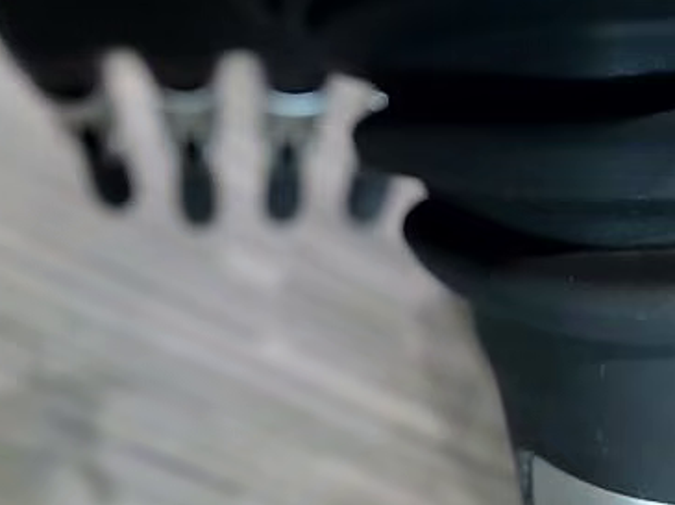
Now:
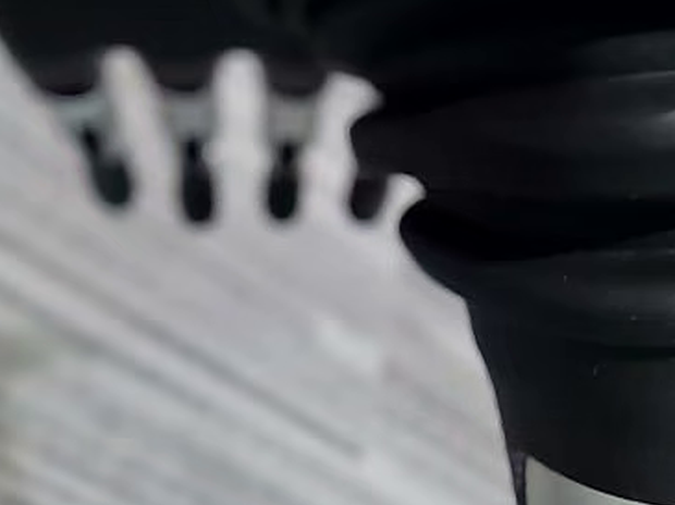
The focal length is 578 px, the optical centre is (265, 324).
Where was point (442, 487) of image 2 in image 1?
[326, 358]
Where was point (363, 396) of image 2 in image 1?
[266, 304]
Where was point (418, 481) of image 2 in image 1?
[306, 355]
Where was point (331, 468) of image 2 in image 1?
[241, 348]
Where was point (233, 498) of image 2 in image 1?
[174, 366]
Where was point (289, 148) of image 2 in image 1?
on the gripper
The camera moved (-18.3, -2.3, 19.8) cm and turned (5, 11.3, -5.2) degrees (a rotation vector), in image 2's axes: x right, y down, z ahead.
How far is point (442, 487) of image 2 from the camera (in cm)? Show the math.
Same point in image 1: (326, 358)
Lens distortion: small
Corrected for the turn = (326, 358) rotated by (-5, -11.3, 5.2) degrees = (206, 409)
Disparity in x = 206 - 442 = -236 px
Pixels from centre = 206 - 265 = -59 px
Depth = (focal length * move right - pixels from centre * move ahead) / disparity = (578 * (-18.3) - (-59) * 19.8) / (-236) = (-10577.4 - (-1168.2)) / (-236) = -9409.2 / (-236) = 39.9 cm
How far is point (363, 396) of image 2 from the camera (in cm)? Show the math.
Same point in image 1: (266, 304)
Lens distortion: small
Corrected for the turn = (266, 304) rotated by (-5, -11.3, 5.2) degrees = (150, 350)
Disparity in x = 150 - 363 = -213 px
Pixels from centre = 150 - 265 = -115 px
Depth = (focal length * move right - pixels from centre * move ahead) / disparity = (578 * (-18.3) - (-115) * 19.8) / (-213) = (-10577.4 - (-2277)) / (-213) = -8300.4 / (-213) = 39.0 cm
